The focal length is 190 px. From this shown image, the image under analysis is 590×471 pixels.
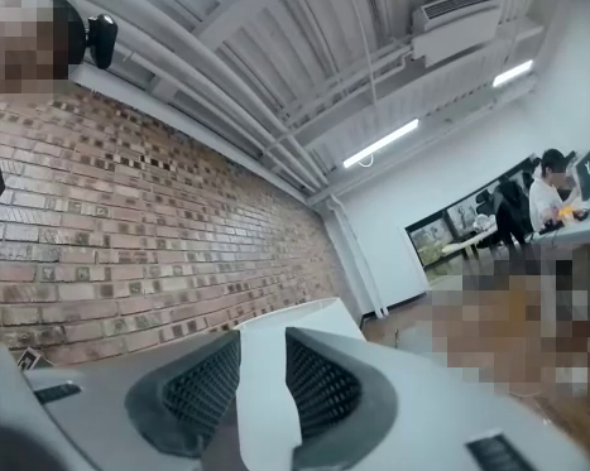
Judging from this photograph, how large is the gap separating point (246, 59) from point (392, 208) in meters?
3.401

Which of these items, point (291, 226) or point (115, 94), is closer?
point (115, 94)

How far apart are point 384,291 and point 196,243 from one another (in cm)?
358.0

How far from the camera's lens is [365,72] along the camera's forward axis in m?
1.557

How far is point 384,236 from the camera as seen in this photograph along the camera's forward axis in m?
3.613

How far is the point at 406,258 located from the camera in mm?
3435

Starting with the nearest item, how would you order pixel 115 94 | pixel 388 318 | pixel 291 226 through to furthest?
1. pixel 115 94
2. pixel 291 226
3. pixel 388 318

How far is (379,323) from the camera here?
303.7cm

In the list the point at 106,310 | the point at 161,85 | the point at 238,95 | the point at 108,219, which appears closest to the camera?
the point at 106,310

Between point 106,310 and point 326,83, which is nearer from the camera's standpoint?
point 106,310

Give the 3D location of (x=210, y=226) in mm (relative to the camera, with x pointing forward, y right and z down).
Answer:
(1022, -484, -52)

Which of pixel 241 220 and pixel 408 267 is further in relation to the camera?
pixel 408 267

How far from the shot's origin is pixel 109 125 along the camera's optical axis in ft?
1.979

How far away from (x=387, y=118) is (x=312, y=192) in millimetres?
1821

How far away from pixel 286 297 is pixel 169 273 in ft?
3.071

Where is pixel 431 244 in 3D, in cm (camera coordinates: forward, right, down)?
(336.4, 262.4, 16.5)

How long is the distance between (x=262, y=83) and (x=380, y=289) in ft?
12.298

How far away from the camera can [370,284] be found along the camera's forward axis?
3.473 meters

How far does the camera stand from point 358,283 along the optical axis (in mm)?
3717

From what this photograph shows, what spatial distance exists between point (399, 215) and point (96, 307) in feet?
13.672

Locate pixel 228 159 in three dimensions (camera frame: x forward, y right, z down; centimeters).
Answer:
(159.7, -59.6, -70.2)

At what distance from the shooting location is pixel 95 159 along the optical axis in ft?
1.666

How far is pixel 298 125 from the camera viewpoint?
215.6 cm
